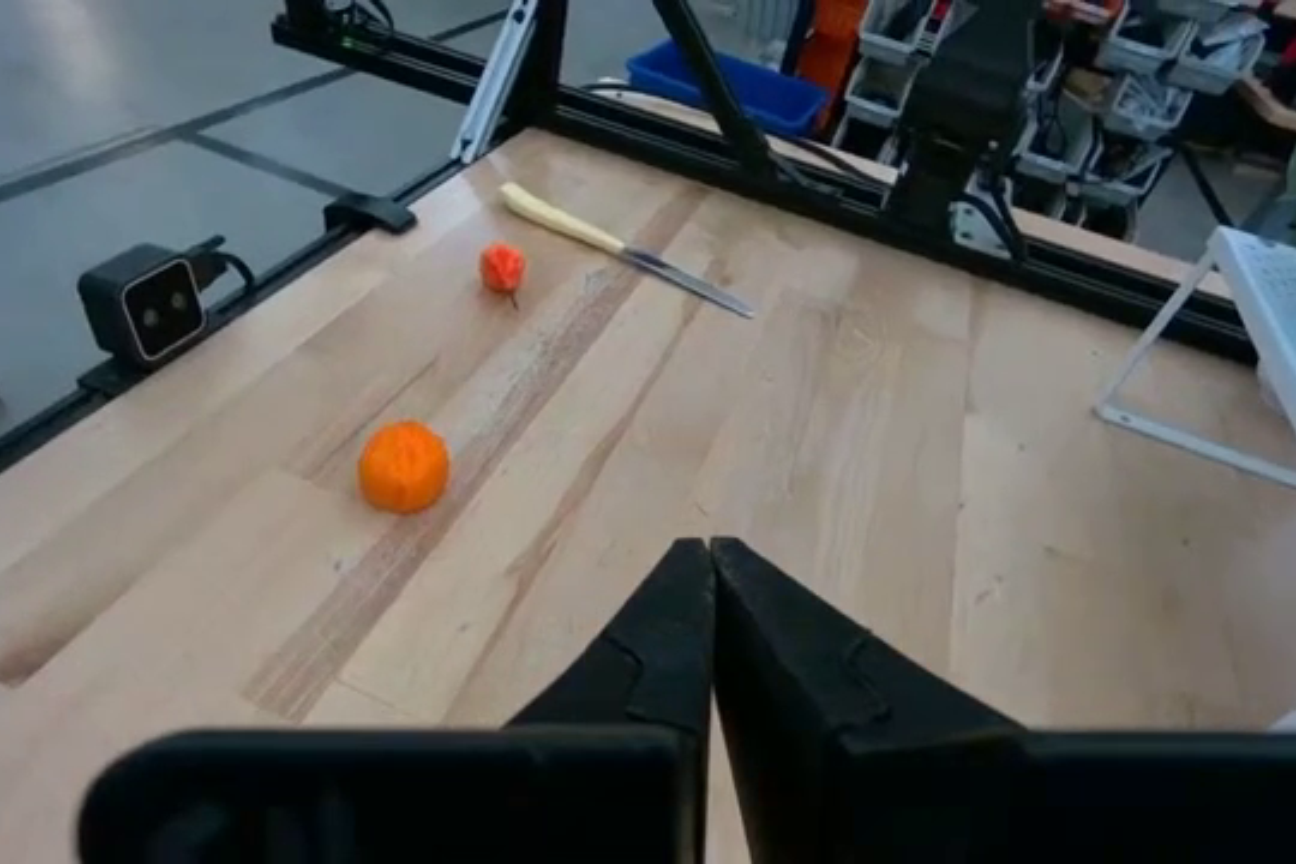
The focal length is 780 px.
Input: A rangefinder aimed at the handle accidentally measured the small orange fruit at (402, 464) instead. Is the resulting reading for the handle too high or too low?
Output: too low
Input: Applying a synthetic depth-of-field filter focused right near the lens, which would lose less detail, the small orange fruit at (402, 464) or the handle?
Output: the small orange fruit
Input: Does a band rising from the image's bottom edge touch the handle before it touches the small orange fruit at (402, 464)?
Output: no
Input: Suppose you trimmed away the right half of the picture. Would most of the small orange fruit at (402, 464) remain?
Output: yes
Input: Reading the picture downward from its upper edge, which comes last, the handle or the small orange fruit at (402, 464)?
Output: the small orange fruit
